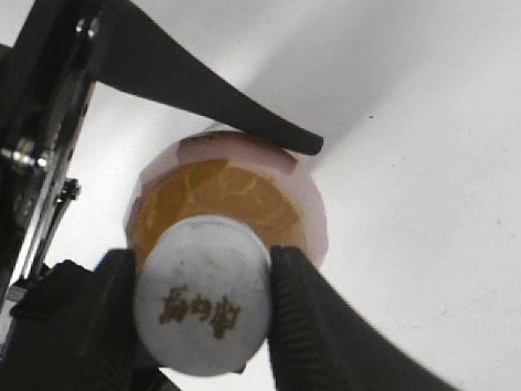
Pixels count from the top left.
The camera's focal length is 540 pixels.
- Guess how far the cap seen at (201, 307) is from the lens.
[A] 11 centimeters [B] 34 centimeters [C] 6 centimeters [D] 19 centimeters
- A
